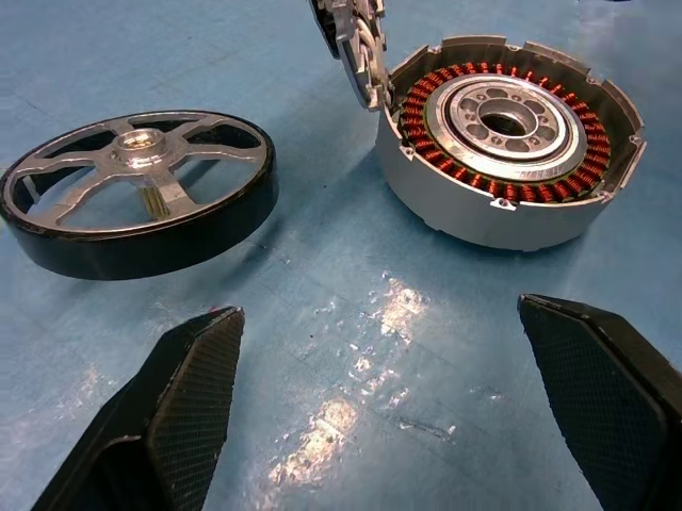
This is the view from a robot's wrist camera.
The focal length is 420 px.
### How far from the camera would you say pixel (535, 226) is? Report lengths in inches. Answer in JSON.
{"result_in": 5.5}

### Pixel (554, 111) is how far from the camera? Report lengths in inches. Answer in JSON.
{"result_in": 6.5}

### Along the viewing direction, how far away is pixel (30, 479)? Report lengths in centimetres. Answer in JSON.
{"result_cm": 10.6}

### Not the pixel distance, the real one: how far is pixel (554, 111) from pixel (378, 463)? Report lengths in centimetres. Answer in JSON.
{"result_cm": 14.4}

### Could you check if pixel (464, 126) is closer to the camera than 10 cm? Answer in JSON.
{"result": false}

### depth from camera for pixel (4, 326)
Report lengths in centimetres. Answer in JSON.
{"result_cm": 12.9}

